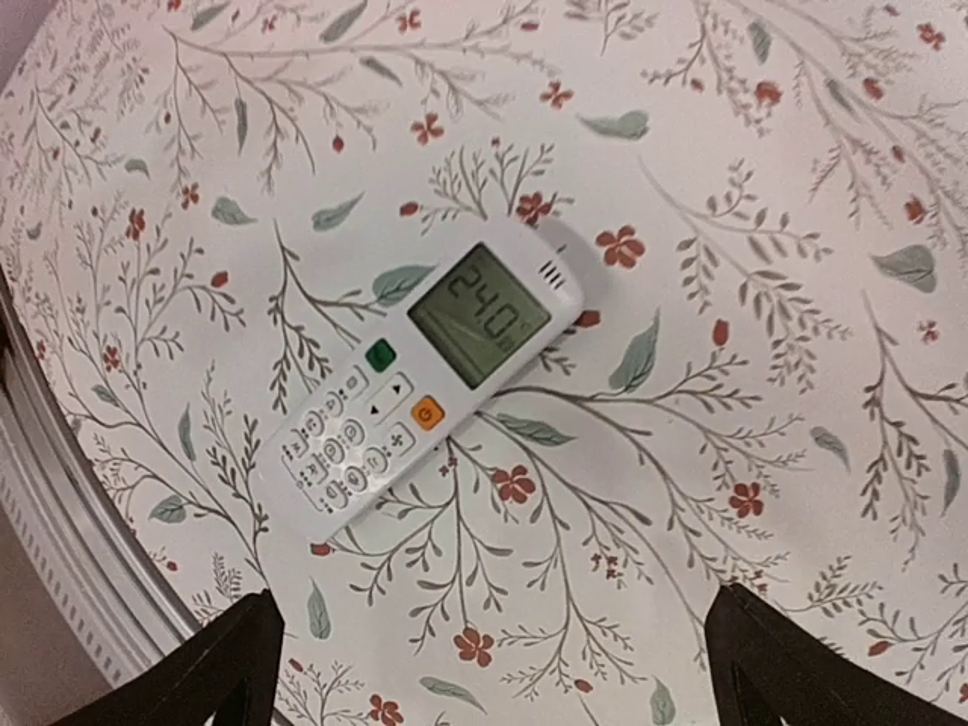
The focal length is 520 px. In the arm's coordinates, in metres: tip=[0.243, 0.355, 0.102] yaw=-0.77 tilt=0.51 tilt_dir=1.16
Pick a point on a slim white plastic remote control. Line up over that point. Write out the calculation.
Slim white plastic remote control: at (499, 298)
Going straight down, the gripper lands at: (540, 512)
Error right in the picture: about -0.009 m
Error up in the picture: about 0.076 m
Picture right, in the arm's axes = (cos(yaw), sin(yaw)) = (cos(-0.77), sin(-0.77)) = (0.718, -0.696)
Picture up, in the arm's axes = (-sin(yaw), cos(yaw)) = (0.696, 0.718)
Move = error right * picture right + error up * picture up = -0.009 * (0.718, -0.696) + 0.076 * (0.696, 0.718) = (0.046, 0.061) m
New position = tip + move = (0.243, 0.355) + (0.046, 0.061) = (0.289, 0.416) m
Distance to move = sqrt(0.046^2 + 0.061^2) = 0.076 m
Already lined up (within 0.02 m)? 0.076 >= 0.02, so no
